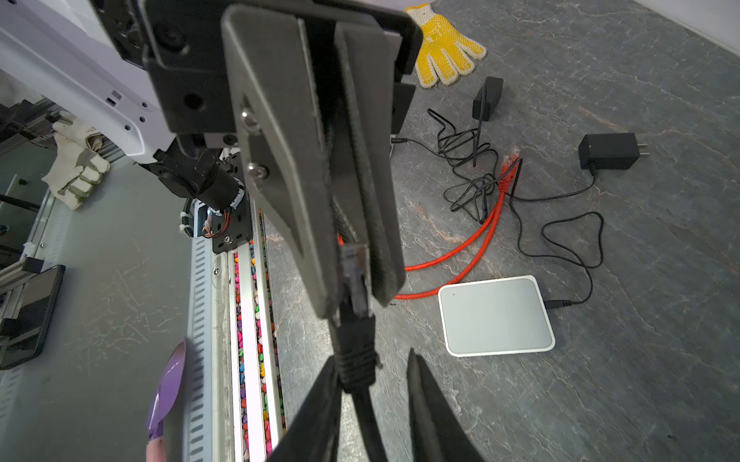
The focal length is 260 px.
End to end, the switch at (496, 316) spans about 10 centimeters.
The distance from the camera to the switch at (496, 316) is 28 centimeters.
